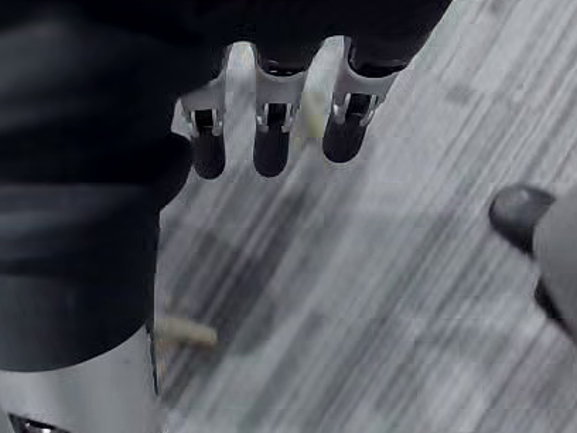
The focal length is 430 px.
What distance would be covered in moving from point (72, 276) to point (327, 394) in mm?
556

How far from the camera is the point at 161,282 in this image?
660 mm

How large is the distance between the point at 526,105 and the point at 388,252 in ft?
0.778

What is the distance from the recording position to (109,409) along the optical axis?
59 mm

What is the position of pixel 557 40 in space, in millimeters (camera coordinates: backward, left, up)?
(-598, -320, 209)

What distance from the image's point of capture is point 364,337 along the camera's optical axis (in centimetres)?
56.1

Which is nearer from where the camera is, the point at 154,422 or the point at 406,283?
the point at 154,422

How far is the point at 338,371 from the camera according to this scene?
1.823ft

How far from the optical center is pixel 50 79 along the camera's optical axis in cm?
4.0

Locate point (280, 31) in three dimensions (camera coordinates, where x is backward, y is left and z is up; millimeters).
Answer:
(-63, 1, 25)

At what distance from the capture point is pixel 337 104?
0.520 feet

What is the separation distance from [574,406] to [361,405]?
8.68 inches

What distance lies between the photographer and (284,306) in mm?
598

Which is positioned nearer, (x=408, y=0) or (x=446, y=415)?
(x=408, y=0)

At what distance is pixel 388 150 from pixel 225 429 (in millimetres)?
448

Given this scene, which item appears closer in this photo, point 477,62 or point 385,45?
point 385,45

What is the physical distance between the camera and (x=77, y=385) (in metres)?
0.055

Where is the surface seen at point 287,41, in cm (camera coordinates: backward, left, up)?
(-6.6, 0.0, 2.5)

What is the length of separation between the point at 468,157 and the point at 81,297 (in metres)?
0.599

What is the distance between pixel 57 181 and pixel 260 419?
1.931 ft

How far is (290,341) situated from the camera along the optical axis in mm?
582
